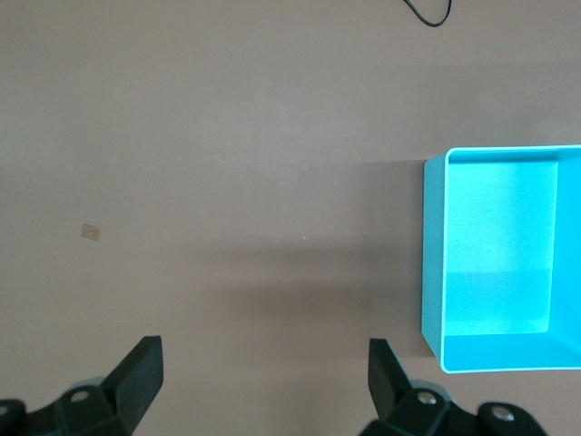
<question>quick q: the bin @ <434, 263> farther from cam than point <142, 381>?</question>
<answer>Yes.</answer>
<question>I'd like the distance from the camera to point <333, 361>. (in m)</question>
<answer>Estimated at 0.605m.</answer>
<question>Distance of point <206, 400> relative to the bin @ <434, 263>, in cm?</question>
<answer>About 44.9cm.</answer>
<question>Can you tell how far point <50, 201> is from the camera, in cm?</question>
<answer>57.2cm, roughly.</answer>
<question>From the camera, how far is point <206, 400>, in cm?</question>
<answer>Approximately 61.0cm.</answer>
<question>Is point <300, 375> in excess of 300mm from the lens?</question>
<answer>Yes.</answer>
